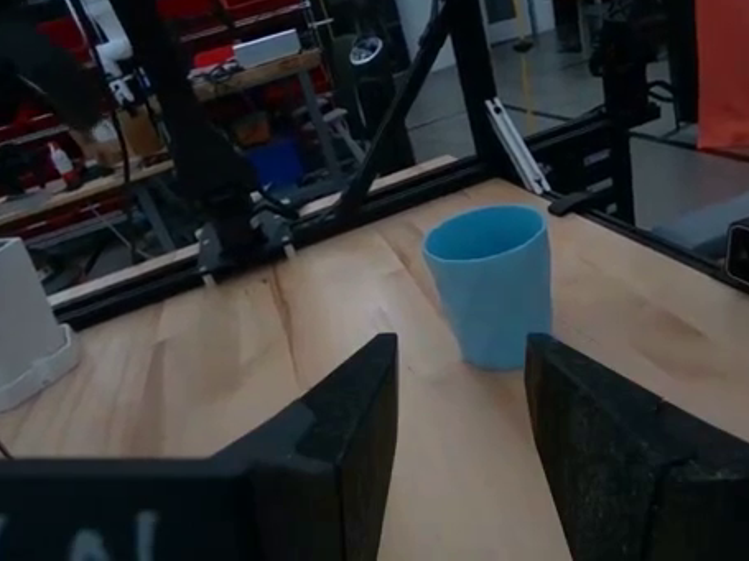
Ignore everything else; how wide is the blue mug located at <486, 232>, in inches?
3.0 inches
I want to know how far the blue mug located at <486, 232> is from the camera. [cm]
41.3 centimeters
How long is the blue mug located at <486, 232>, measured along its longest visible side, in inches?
4.8 inches
